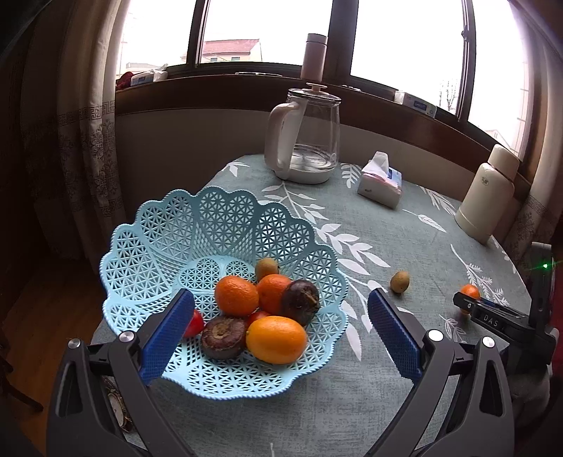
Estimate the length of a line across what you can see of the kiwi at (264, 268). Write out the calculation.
Real span ≈ 2.5 cm
Edges: (255, 272), (277, 263)
Span in pixels = sqrt((277 - 255)^2 + (272 - 263)^2) = 24 px
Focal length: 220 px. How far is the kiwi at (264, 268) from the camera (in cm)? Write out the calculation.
Depth = focal length * real span / span in pixels = 220 * 2.5 / 24 = 22.9 cm
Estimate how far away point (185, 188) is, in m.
0.760
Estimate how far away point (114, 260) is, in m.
0.142
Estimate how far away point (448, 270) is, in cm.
28.0
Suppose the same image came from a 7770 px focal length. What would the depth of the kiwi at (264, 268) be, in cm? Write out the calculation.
Depth = focal length * real span / span in pixels = 7770 * 2.5 / 24 = 809.4 cm
